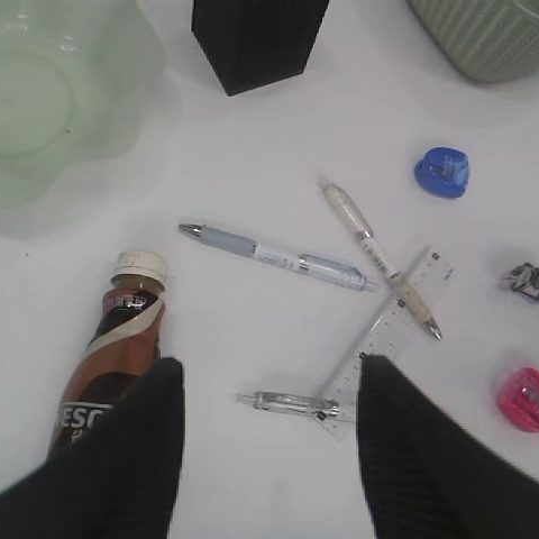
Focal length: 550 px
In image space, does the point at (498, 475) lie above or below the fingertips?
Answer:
Below.
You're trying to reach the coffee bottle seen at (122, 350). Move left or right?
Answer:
Left.
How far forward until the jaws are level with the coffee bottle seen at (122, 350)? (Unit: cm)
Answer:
16.6 centimetres.
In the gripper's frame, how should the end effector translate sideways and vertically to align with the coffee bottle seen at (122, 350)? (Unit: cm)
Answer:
Left: 8.1 centimetres, then down: 9.0 centimetres.
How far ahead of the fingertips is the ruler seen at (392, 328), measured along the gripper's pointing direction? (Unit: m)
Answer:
0.241 metres.
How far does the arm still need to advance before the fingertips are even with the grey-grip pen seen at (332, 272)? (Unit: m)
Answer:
0.264 metres.
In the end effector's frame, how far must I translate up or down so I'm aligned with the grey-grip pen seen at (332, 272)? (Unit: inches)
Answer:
Down: 3.3 inches.
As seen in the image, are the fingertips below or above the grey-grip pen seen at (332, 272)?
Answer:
Below.
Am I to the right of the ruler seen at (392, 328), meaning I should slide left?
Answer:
No.
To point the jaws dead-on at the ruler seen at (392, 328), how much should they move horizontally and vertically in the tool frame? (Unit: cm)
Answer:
Right: 8.7 centimetres, then down: 11.7 centimetres.
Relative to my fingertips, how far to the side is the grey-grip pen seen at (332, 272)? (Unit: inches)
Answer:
Right: 1.8 inches.
